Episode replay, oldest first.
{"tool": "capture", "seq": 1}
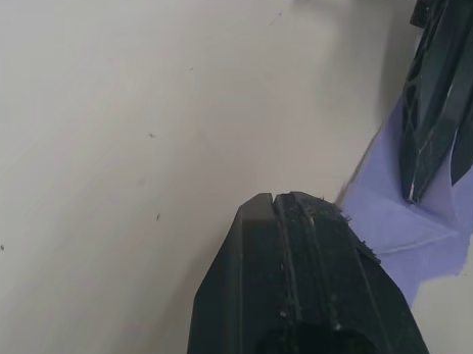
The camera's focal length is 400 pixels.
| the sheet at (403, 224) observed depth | 4.9 inches |
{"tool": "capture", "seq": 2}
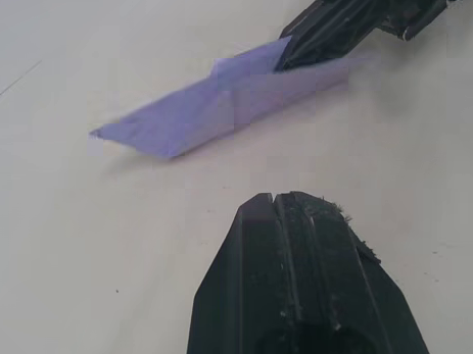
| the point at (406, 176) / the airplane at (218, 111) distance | 3.8 inches |
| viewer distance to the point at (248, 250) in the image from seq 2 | 2.7 inches |
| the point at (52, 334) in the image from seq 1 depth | 4.2 inches |
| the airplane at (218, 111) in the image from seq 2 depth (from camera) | 8.3 inches |
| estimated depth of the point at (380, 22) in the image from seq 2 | 7.8 inches |
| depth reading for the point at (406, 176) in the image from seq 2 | 7.2 inches |
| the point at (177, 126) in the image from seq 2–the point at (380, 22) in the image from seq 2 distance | 4.6 inches |
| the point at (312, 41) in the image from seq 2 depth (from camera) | 7.9 inches |
